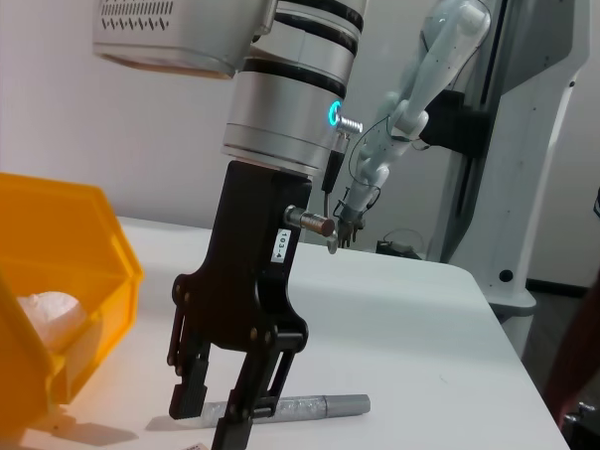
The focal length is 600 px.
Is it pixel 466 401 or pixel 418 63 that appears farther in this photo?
pixel 418 63

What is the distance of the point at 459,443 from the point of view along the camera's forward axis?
1.305 feet

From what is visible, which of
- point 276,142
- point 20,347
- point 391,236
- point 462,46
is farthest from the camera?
point 391,236

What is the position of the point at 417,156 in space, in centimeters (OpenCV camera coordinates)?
(41.7, -24.3, 215.9)

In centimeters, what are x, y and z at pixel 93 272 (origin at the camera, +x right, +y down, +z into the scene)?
(-14.6, 3.4, 42.7)

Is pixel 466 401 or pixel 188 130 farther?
pixel 188 130

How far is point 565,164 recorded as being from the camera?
2.605 m

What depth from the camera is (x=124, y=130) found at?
75.9 cm

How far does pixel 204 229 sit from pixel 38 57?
11.32 inches

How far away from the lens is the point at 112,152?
2.515 feet

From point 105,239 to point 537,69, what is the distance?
165.5 centimetres

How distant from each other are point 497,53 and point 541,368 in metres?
1.094

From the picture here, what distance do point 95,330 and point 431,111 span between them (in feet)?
5.565

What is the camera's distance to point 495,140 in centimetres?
186.9

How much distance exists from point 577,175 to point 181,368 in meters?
2.634

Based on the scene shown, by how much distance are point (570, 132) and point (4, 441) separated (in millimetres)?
2627

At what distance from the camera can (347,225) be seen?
6.537ft

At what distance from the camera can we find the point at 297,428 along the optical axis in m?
0.387

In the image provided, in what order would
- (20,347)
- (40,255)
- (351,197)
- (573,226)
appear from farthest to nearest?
(573,226)
(351,197)
(40,255)
(20,347)

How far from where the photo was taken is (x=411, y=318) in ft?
1.898

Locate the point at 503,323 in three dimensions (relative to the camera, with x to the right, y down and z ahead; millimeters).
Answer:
(636, 309, 1915)

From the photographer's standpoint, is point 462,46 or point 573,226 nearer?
point 462,46

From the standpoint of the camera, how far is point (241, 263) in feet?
0.921
